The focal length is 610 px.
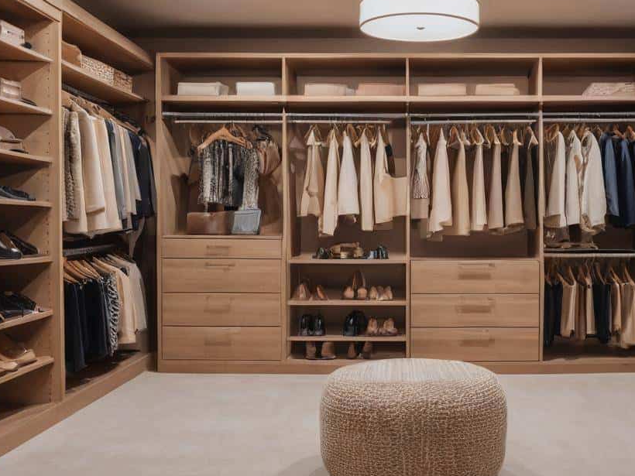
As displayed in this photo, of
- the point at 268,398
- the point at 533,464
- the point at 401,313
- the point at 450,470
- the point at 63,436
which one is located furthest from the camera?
the point at 401,313

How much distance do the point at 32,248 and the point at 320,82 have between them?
2.41 metres

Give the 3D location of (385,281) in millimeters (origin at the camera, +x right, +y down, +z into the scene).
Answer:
(526, 333, 4687)

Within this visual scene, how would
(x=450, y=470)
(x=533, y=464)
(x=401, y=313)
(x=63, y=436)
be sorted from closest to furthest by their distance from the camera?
(x=450, y=470)
(x=533, y=464)
(x=63, y=436)
(x=401, y=313)

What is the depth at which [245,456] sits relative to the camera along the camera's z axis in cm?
279

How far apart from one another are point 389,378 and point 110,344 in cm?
210

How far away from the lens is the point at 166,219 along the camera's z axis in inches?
179

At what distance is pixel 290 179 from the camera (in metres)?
4.57

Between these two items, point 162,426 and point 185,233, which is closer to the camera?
point 162,426

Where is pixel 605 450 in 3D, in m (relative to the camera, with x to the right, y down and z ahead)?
(1.30, 0.97, 2.66)

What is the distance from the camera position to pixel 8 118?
3342 millimetres

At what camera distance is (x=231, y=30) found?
470 cm

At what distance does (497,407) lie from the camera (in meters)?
2.20

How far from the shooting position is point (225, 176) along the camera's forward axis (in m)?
4.42

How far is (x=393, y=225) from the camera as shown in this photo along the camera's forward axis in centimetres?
461

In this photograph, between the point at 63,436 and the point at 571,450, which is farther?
the point at 63,436

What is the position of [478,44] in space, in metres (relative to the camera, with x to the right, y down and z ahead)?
(1.24, -1.50, 4.59)

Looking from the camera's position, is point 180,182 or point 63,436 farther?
point 180,182

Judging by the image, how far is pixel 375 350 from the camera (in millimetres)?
4580

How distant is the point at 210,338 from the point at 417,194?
5.75ft

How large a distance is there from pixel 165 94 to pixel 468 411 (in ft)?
11.0

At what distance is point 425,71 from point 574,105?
115 cm

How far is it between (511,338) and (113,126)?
2.91 m
